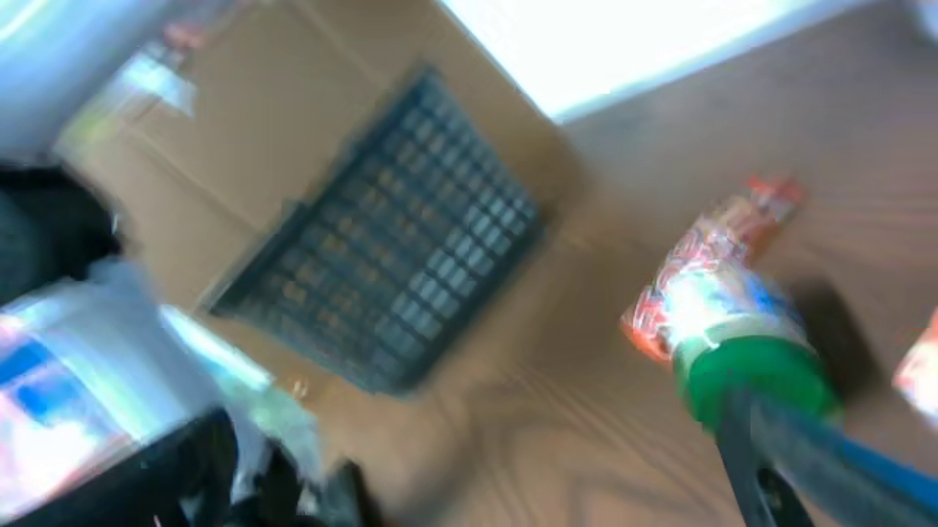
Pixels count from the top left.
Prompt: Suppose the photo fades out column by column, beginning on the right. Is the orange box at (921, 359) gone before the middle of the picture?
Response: yes

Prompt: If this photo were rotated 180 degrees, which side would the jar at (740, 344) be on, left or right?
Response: left

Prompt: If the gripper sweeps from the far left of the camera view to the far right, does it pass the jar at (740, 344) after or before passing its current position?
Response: after

